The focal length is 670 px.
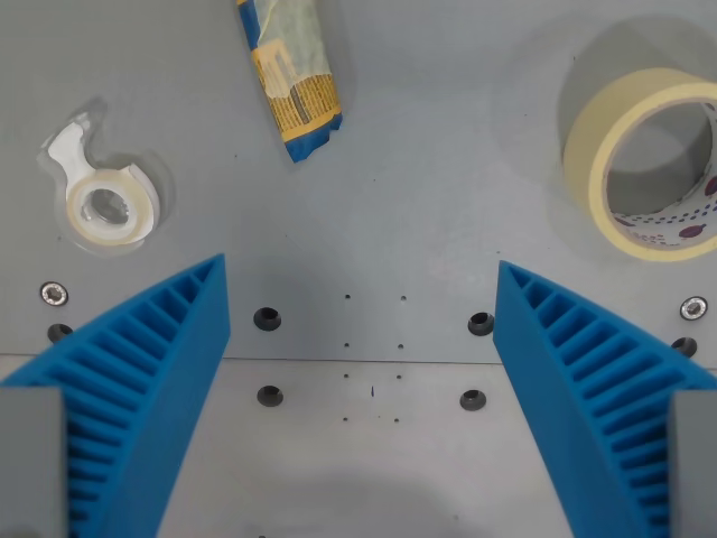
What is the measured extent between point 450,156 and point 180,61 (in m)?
0.16

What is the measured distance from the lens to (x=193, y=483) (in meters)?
0.51

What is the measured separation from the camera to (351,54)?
373mm

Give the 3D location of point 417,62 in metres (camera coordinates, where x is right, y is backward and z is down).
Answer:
(0.030, -0.374, -0.117)

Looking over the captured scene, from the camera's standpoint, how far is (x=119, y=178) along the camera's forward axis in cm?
39.5

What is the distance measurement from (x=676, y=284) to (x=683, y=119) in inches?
4.15

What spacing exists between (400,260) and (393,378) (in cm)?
8.9

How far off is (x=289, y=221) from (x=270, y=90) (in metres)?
0.09

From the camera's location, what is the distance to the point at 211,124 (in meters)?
0.39

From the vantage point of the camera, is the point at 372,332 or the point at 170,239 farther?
the point at 372,332

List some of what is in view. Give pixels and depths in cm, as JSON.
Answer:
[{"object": "grey metal table", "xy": [437, 168], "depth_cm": 40.1}]

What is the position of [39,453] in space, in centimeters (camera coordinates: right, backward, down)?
(-4.0, -8.5, 2.2)

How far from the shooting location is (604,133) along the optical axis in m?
0.35

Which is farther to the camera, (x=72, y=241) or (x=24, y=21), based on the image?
(x=72, y=241)

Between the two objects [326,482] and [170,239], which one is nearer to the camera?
[170,239]

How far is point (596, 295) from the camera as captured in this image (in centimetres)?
43.6

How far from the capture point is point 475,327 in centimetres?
45.0

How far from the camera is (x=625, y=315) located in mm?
443
